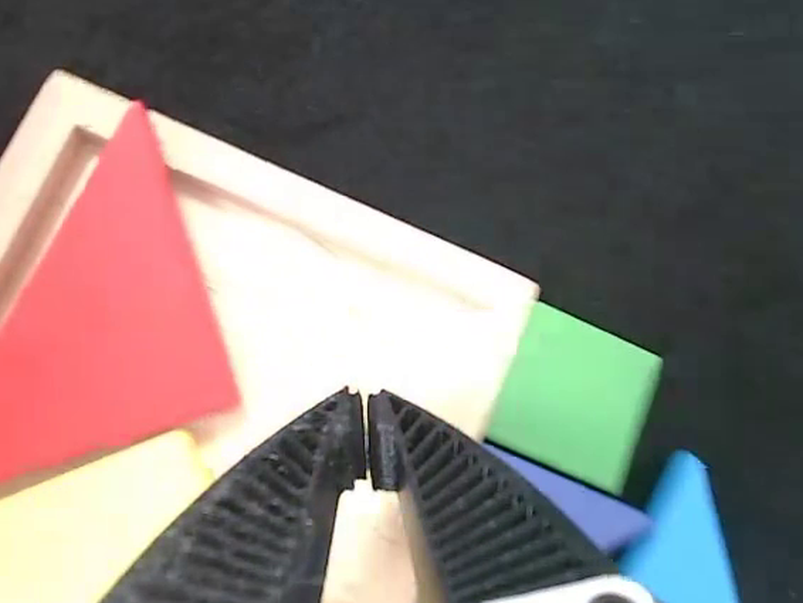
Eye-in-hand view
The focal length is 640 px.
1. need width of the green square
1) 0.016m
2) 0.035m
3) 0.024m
2) 0.035m
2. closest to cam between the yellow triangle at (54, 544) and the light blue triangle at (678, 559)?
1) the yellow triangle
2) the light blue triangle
1) the yellow triangle
